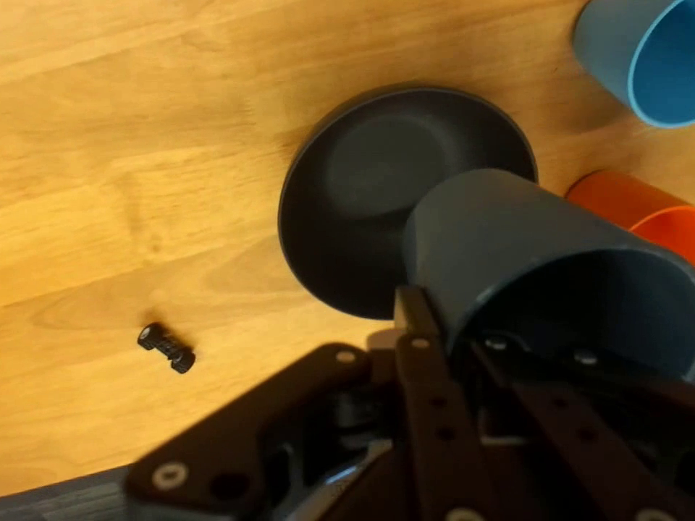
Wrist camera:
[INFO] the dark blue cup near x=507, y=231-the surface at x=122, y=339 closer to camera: the dark blue cup near x=507, y=231
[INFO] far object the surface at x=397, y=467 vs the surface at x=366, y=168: the surface at x=366, y=168
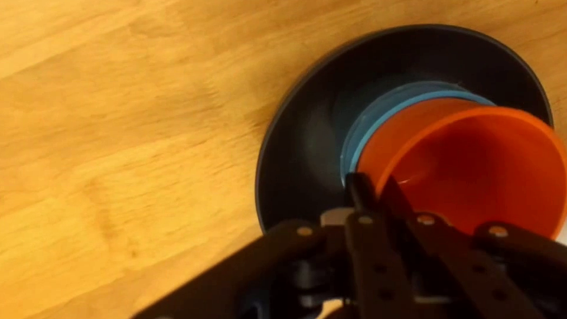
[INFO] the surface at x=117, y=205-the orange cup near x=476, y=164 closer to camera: the orange cup near x=476, y=164
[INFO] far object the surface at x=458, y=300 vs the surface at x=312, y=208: the surface at x=312, y=208
